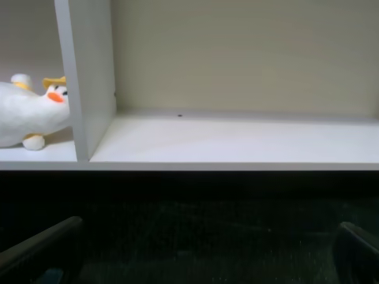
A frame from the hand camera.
can u tell if the white duck at x=14, y=114 is left or right of gripper
Left

What's the camera's distance to the white duck at x=14, y=114 in m? A rough figure will do.
Around 0.29 meters

